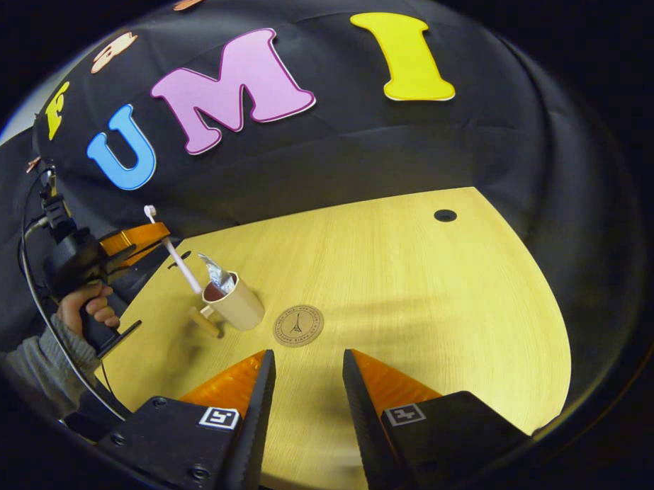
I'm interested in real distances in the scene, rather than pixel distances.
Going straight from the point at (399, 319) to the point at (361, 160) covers 41 centimetres.
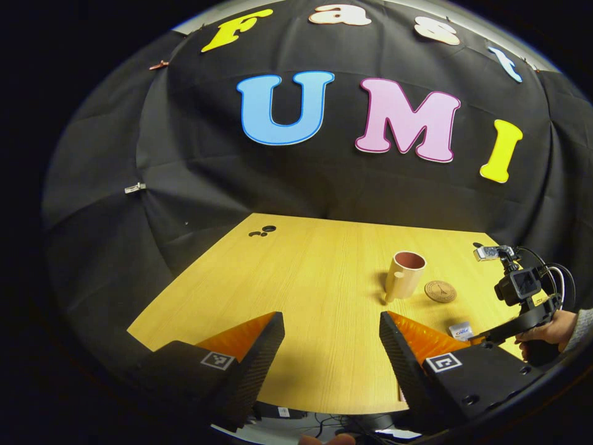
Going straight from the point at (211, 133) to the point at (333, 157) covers 47 centimetres.
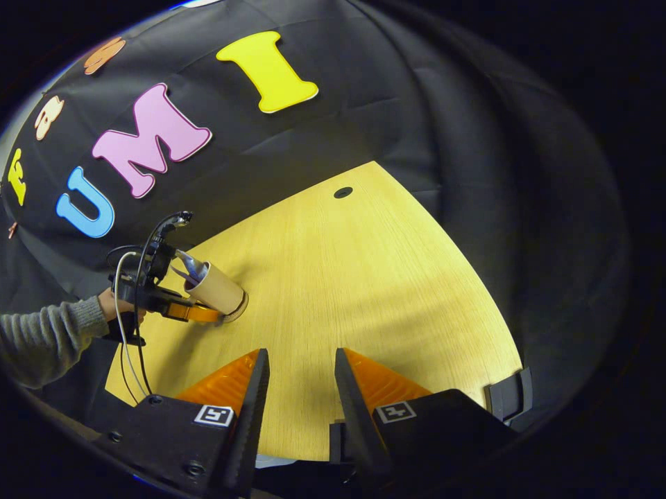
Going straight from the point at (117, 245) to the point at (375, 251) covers 101 centimetres.
